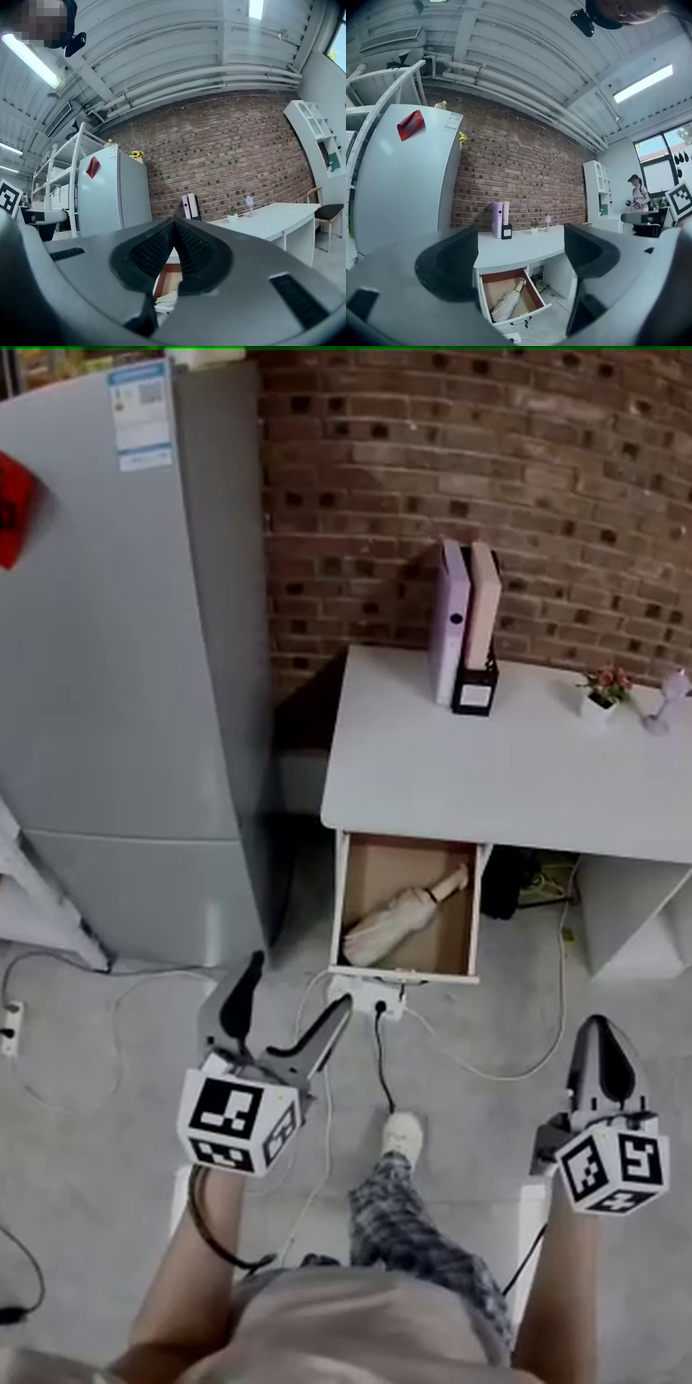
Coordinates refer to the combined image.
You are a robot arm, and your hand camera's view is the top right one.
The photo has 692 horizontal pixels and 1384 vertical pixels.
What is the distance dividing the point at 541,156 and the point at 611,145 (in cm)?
266.6

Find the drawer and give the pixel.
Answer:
(517, 319)

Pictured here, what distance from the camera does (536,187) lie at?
141.3 cm

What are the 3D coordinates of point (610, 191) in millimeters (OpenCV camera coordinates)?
(2575, 511, 2260)

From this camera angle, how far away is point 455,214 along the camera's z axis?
0.896 metres

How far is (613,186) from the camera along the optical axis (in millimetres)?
2212

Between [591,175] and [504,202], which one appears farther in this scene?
[591,175]

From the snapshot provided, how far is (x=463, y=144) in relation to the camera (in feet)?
3.613

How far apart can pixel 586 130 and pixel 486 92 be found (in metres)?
2.262

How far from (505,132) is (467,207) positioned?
3.533 feet

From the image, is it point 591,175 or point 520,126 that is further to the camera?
point 591,175

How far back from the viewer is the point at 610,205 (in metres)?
1.959

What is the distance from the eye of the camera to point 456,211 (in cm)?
90.8

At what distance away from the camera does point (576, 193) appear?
182.8 cm

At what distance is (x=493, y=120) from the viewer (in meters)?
1.366

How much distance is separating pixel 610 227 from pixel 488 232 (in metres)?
2.018

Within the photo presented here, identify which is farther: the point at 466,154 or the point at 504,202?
the point at 466,154

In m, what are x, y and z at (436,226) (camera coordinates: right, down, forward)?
(-0.364, 0.236, 0.354)
